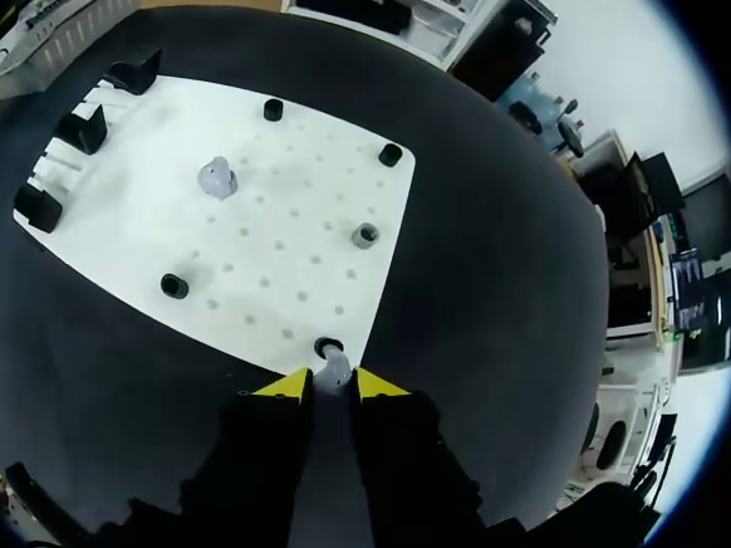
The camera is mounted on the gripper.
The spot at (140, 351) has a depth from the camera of 0.097 m.
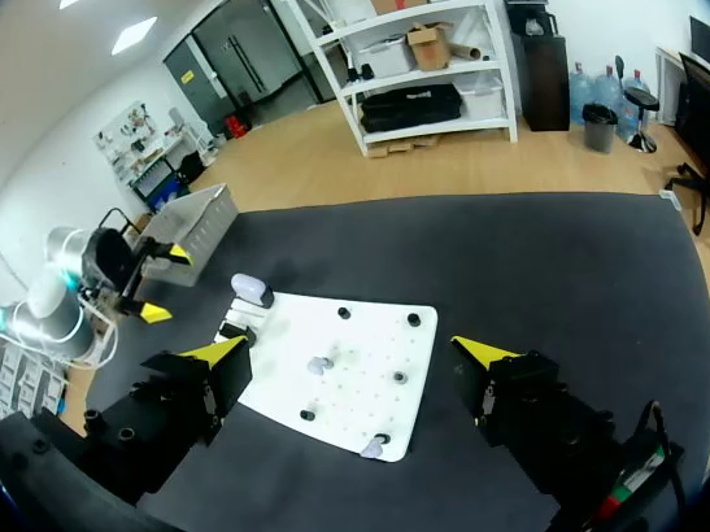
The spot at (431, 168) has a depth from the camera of 1.629 m.
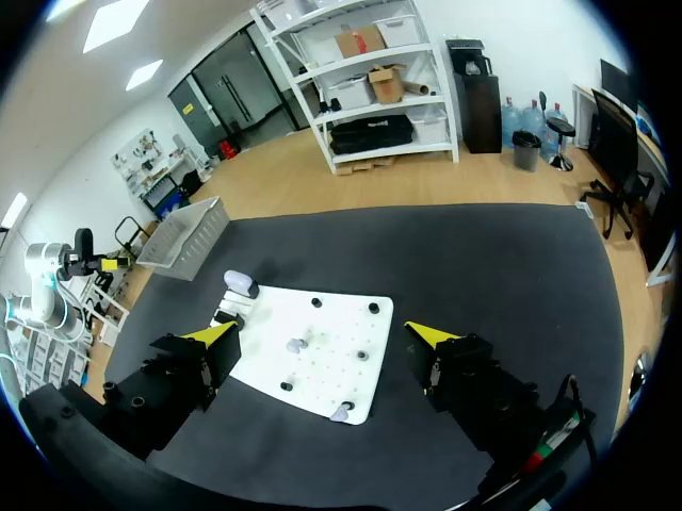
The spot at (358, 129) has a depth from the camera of 1.798 m.
